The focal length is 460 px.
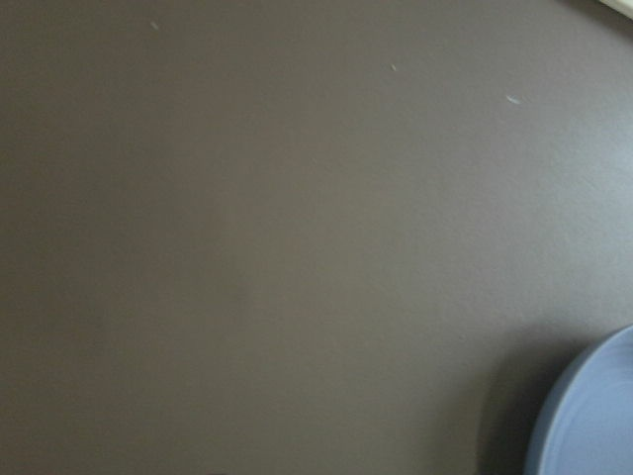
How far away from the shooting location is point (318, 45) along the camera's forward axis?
9.93 inches

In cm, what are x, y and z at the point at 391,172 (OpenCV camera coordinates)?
(4.2, -3.9, 26.3)

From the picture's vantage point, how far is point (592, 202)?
1.042 ft

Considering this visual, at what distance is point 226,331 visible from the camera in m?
0.226

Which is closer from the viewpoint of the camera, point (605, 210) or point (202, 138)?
point (202, 138)

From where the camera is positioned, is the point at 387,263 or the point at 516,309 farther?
the point at 516,309

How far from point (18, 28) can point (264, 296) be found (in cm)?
16.6

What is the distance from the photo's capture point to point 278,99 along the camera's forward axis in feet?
0.796

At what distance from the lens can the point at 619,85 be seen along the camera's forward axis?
0.331 metres

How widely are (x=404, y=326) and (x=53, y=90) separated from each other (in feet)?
0.694

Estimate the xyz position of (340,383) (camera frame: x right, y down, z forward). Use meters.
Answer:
(0.013, 0.076, 0.245)

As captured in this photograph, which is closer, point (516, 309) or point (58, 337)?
point (58, 337)

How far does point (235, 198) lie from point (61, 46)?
105 mm

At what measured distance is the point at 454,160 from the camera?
278 mm

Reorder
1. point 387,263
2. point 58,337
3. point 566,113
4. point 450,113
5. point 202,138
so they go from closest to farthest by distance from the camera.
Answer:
1. point 58,337
2. point 202,138
3. point 387,263
4. point 450,113
5. point 566,113

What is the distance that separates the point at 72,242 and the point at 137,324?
0.153 feet

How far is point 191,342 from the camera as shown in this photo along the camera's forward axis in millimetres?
220

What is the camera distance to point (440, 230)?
0.891 ft

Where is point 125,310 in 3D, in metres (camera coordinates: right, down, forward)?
(-0.088, 0.032, 0.212)

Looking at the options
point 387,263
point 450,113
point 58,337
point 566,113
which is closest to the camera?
point 58,337

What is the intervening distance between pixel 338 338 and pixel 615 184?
23.5 centimetres

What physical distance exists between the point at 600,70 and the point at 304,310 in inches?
10.77

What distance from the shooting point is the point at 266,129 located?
239 mm
